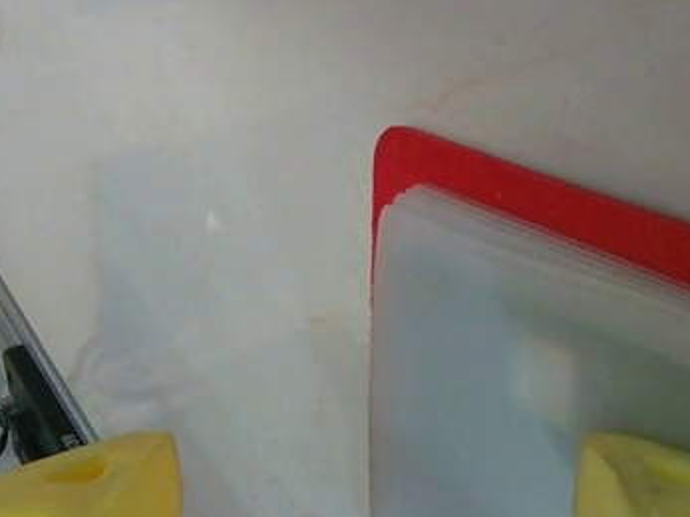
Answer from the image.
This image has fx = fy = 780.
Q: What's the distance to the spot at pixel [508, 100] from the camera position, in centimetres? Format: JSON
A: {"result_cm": 10.1}
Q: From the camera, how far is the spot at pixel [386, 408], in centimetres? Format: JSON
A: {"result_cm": 13.7}
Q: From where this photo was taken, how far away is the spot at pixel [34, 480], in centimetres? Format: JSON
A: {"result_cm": 8.0}
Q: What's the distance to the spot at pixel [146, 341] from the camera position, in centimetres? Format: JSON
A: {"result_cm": 25.2}
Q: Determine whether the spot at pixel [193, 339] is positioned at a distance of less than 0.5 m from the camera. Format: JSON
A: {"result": true}
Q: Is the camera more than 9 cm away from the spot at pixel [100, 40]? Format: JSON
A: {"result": true}
